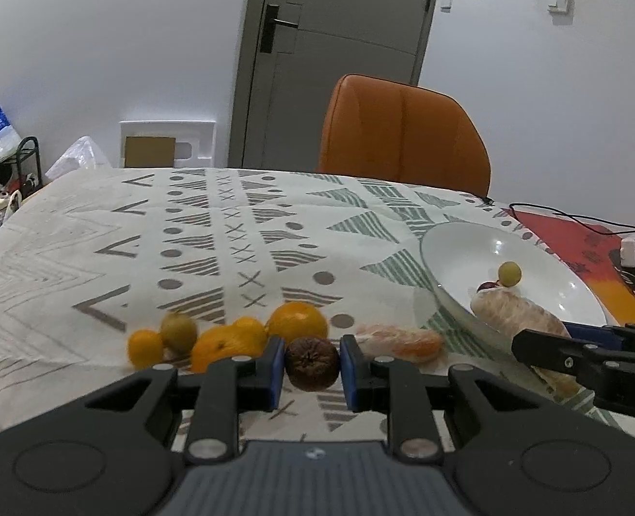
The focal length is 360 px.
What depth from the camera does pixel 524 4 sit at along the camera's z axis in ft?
2.917

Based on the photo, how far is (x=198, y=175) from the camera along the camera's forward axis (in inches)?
18.05

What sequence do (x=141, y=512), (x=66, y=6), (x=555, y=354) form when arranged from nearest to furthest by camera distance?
(x=141, y=512), (x=555, y=354), (x=66, y=6)

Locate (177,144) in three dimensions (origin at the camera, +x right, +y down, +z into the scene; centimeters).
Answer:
(-64.3, -52.3, 151.2)

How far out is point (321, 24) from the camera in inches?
54.71

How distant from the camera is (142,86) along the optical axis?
1351 mm

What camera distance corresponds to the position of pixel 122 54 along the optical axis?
124.4cm

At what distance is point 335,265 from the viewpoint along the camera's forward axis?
31.6 centimetres

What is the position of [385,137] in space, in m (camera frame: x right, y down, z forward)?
(0.155, -0.274, 0.783)

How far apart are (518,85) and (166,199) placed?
1.207 m

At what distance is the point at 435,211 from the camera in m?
0.480

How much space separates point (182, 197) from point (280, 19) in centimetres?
136.2

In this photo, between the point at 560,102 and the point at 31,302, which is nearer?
the point at 31,302

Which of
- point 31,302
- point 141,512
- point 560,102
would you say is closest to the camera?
point 141,512

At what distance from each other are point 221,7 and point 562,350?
65.91 inches

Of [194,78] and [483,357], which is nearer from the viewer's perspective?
[483,357]

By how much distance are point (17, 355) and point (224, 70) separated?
5.100 feet

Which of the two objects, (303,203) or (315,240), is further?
(303,203)

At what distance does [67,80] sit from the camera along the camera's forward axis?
1213mm

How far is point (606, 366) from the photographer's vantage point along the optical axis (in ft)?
0.347

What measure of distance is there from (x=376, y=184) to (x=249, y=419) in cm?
42.8

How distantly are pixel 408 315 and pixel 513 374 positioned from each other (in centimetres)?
10.0

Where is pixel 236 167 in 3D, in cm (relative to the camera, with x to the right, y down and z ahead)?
(-38.9, -43.5, 166.5)
